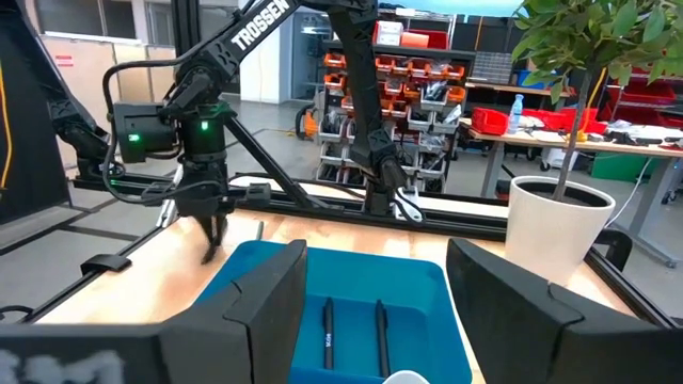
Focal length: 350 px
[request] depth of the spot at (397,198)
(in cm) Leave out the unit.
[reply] 68.9
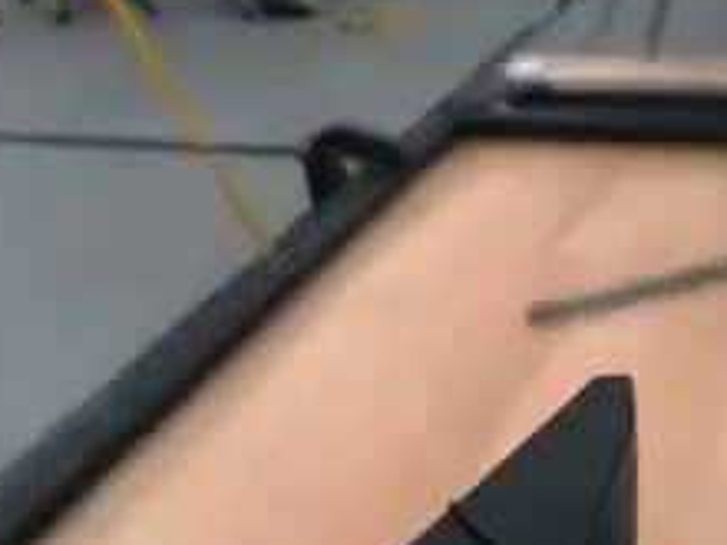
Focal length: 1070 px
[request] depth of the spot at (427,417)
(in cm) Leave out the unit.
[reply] 49.7
